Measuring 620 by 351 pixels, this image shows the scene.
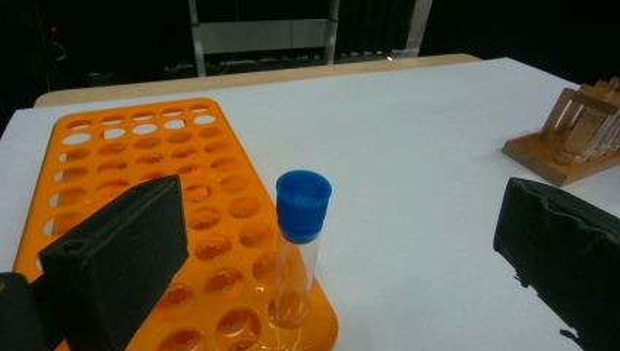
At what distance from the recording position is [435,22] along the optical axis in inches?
56.95

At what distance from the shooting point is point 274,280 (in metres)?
0.148

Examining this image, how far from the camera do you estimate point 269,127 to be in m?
0.351

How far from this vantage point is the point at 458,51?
1368 millimetres

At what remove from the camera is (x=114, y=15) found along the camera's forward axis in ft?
4.732

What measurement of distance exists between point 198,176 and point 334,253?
0.106 metres

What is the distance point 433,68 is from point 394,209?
1.302ft

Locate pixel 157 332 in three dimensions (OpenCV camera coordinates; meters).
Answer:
(-0.060, 0.062, 0.125)

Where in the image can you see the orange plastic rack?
(227,265)

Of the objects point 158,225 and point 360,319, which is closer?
point 158,225

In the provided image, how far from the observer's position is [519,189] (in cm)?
7.7

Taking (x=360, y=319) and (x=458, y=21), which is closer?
(x=360, y=319)

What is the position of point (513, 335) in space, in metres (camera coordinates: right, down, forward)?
(0.121, 0.094, 0.185)

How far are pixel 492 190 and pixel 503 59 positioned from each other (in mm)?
482

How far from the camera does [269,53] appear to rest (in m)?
2.174

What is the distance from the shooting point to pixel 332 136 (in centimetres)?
34.6

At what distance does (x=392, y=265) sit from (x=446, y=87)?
373mm

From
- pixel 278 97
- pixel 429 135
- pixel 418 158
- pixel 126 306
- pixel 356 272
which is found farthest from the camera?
pixel 278 97
